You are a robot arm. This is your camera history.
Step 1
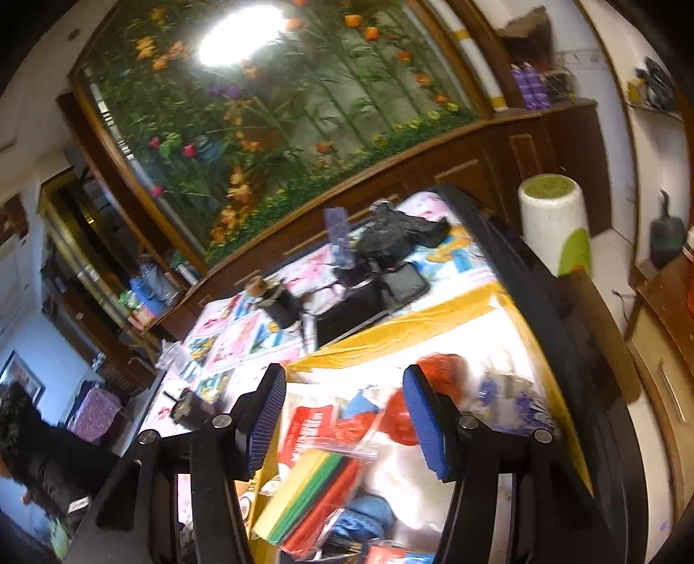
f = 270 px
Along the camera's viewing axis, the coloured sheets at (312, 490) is 141 millimeters out.
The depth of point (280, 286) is 441 millimeters.
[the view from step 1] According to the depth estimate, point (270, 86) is 923 millimeters from the camera.
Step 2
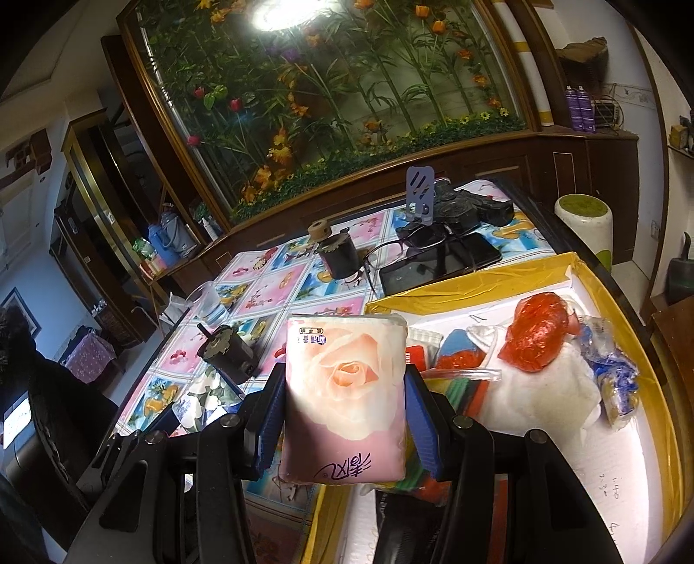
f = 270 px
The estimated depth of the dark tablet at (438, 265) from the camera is 328 millimeters.
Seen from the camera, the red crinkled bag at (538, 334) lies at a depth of 124 millimeters.
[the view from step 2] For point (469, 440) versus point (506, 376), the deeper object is point (506, 376).
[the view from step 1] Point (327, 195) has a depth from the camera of 1185 millimeters.
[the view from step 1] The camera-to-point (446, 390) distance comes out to 142 millimeters.
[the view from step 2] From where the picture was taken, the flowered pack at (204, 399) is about 167 millimeters away.
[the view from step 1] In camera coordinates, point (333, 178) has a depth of 1190 millimeters.
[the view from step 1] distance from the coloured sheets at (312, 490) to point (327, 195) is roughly 1214 millimeters
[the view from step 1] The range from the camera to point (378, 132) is 1072 millimeters.
